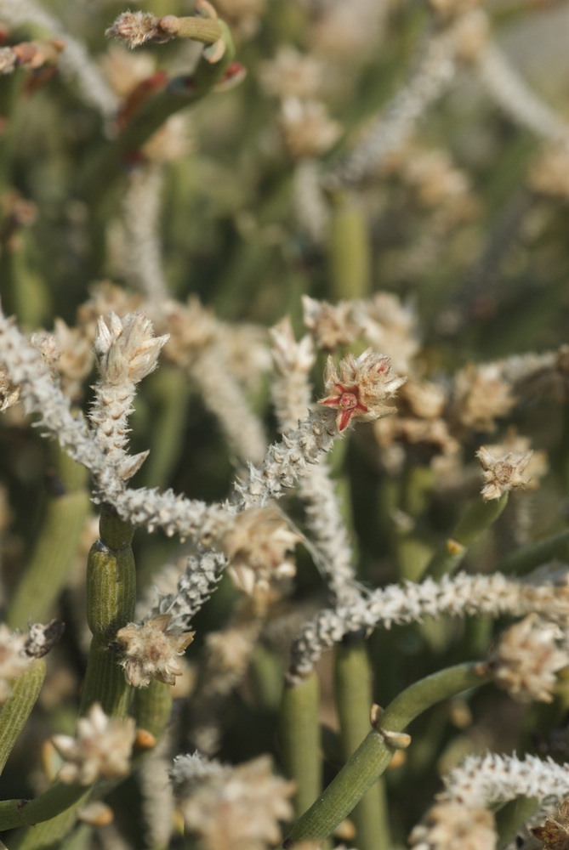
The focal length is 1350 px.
1. Which one is deeper in the image, the segmented green stem at (378, 750) or the pale green stem at (154, 121)?
The pale green stem
2. Tell me the distance from the camera to the dry seed head at (96, 748).
10.7 cm
3. Work out how far the beige dried floret at (259, 549) is from the camera's viewpoint.
10.8 cm
